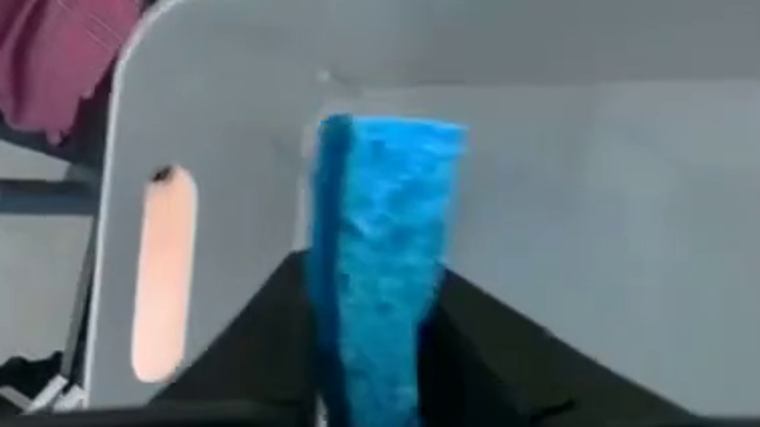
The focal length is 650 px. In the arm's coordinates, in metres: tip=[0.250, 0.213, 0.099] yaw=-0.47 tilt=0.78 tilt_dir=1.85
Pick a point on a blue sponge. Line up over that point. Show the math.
Blue sponge: pixel (384, 309)
Spot straight below the gripper: (524, 284)
Error right in the image ~ 0.014 m (measured parallel to the ground, though from here the point appears left of the landing spot)
Error up in the image ~ -0.004 m
Image right, in the arm's axes = (cos(yaw), sin(yaw)) = (cos(-0.47), sin(-0.47)) = (0.892, -0.453)
Image up, in the arm's axes = (-sin(yaw), cos(yaw)) = (0.453, 0.892)
Move = error right * image right + error up * image up = 0.014 * (0.892, -0.453) + (-0.004) * (0.453, 0.892) = (0.011, -0.010) m
New position = tip + move = (0.250, 0.213) + (0.011, -0.010) = (0.261, 0.203) m
Length of the move = sqrt(0.011**2 + (-0.010)**2) = 0.015 m
Lined up already (within 0.02 m)? 0.015 < 0.02, so yes
